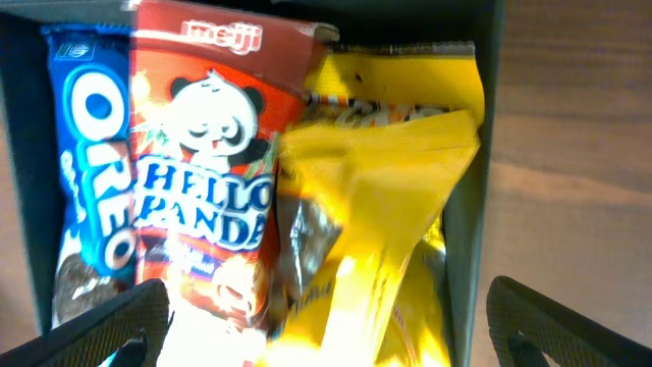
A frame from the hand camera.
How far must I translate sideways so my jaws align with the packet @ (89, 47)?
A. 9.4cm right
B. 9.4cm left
B. 9.4cm left
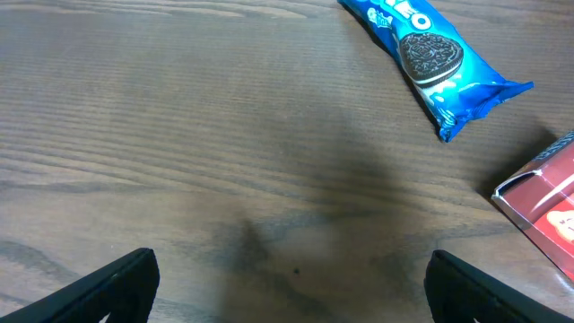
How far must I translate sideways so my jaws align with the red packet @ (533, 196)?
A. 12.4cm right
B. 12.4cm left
A. 12.4cm right
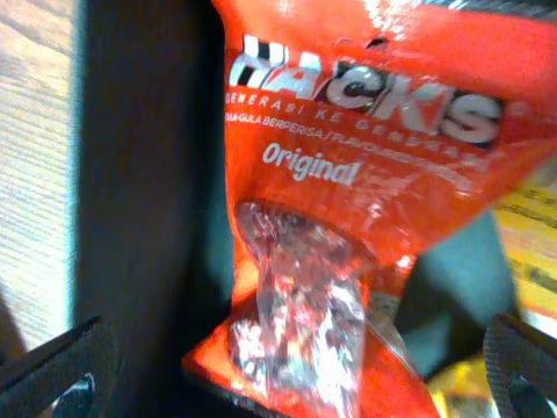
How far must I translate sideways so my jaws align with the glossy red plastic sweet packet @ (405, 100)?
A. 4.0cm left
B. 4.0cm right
B. 4.0cm right
